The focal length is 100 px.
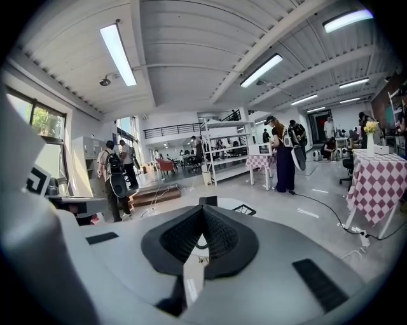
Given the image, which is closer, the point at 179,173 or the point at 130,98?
the point at 130,98

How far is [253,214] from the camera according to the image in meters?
0.452

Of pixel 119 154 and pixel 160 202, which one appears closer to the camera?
pixel 160 202

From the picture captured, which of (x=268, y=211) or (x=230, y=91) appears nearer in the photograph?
(x=268, y=211)

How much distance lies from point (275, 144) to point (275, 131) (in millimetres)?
245

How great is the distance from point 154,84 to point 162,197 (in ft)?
9.098

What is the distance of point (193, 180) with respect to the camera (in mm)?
3047

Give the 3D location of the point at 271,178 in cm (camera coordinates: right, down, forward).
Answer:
(186.7, 50.2, 231.2)

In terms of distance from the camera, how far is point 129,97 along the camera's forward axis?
190.0 centimetres

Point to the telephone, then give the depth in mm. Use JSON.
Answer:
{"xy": [207, 200], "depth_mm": 572}

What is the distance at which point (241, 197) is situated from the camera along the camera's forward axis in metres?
1.833

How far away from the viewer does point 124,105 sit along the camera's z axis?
2.114 m

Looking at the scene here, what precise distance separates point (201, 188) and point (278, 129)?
2329mm

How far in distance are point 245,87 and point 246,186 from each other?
301.9cm

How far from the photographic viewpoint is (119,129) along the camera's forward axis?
3.709 meters

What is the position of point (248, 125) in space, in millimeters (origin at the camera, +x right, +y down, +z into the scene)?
(1821, -1399, 3529)

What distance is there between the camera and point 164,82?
1814mm

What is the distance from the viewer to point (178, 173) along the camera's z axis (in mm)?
4120
